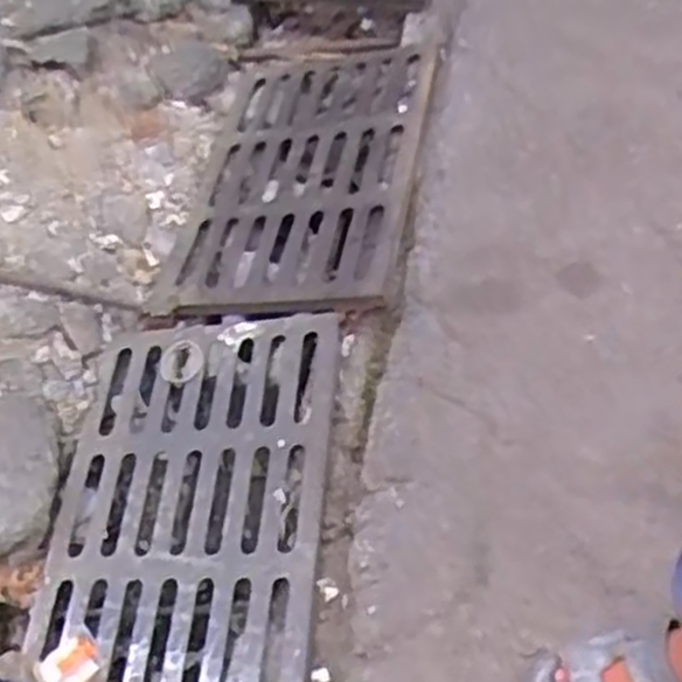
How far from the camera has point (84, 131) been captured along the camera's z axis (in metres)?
1.810

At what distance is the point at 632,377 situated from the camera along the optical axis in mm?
1317

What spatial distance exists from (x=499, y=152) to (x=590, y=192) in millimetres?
169

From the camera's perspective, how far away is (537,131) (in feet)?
5.191

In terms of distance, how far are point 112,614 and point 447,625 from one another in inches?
17.56

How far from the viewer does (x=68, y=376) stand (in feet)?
4.888

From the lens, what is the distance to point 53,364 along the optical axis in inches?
58.66

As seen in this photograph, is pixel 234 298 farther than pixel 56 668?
Yes

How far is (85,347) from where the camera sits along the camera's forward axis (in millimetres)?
1546

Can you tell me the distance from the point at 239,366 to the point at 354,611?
0.453 m

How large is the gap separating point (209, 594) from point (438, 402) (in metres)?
0.410

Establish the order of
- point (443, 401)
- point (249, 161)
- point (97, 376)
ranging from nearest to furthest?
point (443, 401), point (97, 376), point (249, 161)

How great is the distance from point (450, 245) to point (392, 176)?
23.4 cm

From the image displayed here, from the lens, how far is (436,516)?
4.000 feet

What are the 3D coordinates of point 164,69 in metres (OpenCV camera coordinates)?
(-0.391, -0.600, 2.028)

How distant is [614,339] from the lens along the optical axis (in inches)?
53.12

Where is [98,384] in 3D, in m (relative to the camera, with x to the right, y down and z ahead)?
(-0.397, 0.072, 1.517)

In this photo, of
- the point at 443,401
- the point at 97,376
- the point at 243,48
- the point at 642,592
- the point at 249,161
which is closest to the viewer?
the point at 642,592

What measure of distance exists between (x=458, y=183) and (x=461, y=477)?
1.671ft

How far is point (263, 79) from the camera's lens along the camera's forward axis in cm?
205.4

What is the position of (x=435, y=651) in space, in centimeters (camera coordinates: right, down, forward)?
(11.3, 37.4, 113.0)

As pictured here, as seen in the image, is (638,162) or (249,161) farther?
(249,161)

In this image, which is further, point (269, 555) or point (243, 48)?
point (243, 48)
